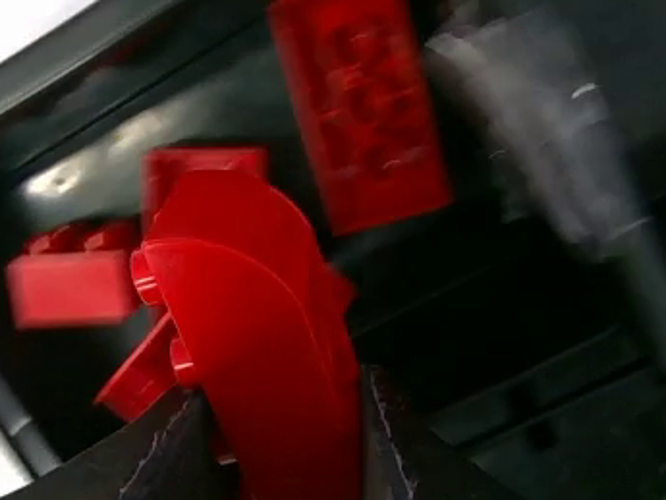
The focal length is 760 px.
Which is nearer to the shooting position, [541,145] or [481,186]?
[541,145]

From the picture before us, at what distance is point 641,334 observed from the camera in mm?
156

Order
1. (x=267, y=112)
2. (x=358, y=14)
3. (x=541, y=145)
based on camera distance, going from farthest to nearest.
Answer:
(x=267, y=112) → (x=358, y=14) → (x=541, y=145)

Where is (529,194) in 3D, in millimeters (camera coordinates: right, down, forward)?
(40, -11, 157)

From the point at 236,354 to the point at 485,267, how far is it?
0.13 metres

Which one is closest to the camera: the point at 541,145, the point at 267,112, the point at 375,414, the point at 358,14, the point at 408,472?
the point at 408,472

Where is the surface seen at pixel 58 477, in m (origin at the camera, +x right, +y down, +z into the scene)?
(-0.032, 0.026, 0.085)

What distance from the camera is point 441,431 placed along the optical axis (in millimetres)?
167

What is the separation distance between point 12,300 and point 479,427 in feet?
0.47

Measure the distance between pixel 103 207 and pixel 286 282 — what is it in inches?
5.37

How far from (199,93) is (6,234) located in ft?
0.24

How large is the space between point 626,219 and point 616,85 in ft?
0.29

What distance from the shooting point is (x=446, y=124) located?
0.23 meters

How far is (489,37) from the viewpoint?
14.3 cm

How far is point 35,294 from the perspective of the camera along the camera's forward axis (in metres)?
0.21

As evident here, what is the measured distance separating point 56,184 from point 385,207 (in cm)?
10.3

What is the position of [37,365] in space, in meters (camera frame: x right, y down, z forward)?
(-0.088, 0.034, 0.221)

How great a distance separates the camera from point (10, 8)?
0.752ft

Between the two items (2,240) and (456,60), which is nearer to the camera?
(456,60)

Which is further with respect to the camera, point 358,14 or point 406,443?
point 358,14

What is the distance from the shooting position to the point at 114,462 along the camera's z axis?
93 millimetres

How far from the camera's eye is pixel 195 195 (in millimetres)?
123

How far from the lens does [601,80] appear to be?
22.4 cm
